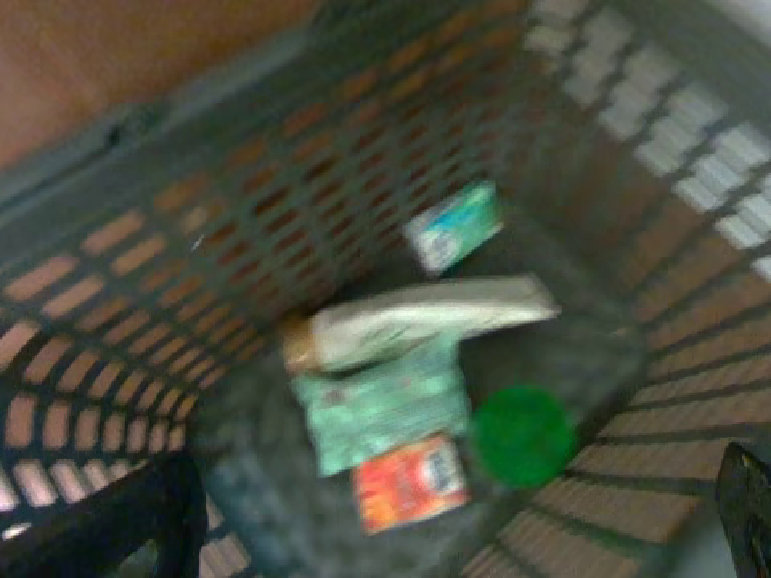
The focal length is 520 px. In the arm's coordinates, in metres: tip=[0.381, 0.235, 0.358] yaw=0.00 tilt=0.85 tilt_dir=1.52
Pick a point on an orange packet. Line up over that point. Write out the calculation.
Orange packet: at (410, 484)
Spot straight below the gripper: (434, 497)
Error right in the image ≈ -0.019 m
Error up in the image ≈ 0.009 m
Image right, in the arm's axes = (cos(yaw), sin(yaw)) = (cos(0.00), sin(0.00)) = (1.000, 0.000)
Image up, in the arm's axes = (-sin(yaw), cos(yaw)) = (0.000, 1.000)
Move = error right * image right + error up * image up = -0.019 * (1.000, 0.000) + 0.009 * (0.000, 1.000) = (-0.019, 0.009) m
Goal = tip + move = (0.381, 0.235) + (-0.019, 0.009) = (0.362, 0.244) m
Length of the move = sqrt((-0.019)^2 + 0.009^2) = 0.021 m
Lined up before moving (within 0.02 m)? 0.021 >= 0.02, so no
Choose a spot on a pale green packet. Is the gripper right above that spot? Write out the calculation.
Pale green packet: at (375, 410)
Spot straight below the gripper: (434, 497)
Error right in the image ≈ -0.049 m
Error up in the image ≈ 0.062 m
Image right, in the arm's axes = (cos(yaw), sin(yaw)) = (cos(0.00), sin(0.00)) = (1.000, 0.000)
Image up, in the arm's axes = (-sin(yaw), cos(yaw)) = (0.000, 1.000)
Move = error right * image right + error up * image up = -0.049 * (1.000, 0.000) + 0.062 * (0.000, 1.000) = (-0.049, 0.062) m
Goal = tip + move = (0.381, 0.235) + (-0.049, 0.062) = (0.332, 0.297) m
Length of the move = sqrt((-0.049)^2 + 0.062^2) = 0.079 m
Lined up (within 0.02 m)? 0.079 >= 0.02, so no
